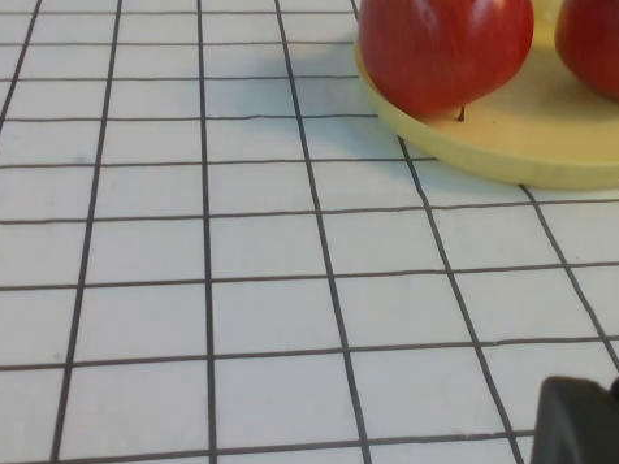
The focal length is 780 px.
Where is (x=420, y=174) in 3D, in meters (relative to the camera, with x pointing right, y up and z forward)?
(0.051, 0.026, 0.362)

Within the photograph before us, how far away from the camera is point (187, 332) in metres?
0.28

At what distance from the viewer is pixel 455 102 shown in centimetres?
36.7

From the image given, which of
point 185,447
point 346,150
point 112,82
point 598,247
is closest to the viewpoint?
point 185,447

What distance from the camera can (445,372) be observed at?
0.27 m

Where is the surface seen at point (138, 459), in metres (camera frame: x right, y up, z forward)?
(-0.053, -0.070, 0.239)

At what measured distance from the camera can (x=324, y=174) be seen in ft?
1.18

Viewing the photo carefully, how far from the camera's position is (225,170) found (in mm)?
358

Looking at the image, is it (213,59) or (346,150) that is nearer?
(346,150)

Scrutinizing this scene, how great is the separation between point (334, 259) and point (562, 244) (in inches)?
3.76

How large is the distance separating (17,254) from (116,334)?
6.1 centimetres

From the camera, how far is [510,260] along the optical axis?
0.32m

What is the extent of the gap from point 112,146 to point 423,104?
14.6 cm

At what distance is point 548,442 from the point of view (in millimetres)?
100

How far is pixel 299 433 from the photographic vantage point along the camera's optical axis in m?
0.25

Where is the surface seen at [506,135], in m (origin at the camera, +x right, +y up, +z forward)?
(0.095, 0.047, 0.386)

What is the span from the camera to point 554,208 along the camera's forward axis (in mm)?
346

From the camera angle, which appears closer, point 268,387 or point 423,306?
point 268,387

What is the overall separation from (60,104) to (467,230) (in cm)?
21.0

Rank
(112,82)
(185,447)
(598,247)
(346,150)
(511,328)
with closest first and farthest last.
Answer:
(185,447), (511,328), (598,247), (346,150), (112,82)

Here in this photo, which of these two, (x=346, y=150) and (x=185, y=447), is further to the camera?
(x=346, y=150)

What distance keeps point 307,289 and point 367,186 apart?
7.3 cm

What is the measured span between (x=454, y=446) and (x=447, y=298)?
0.224 feet
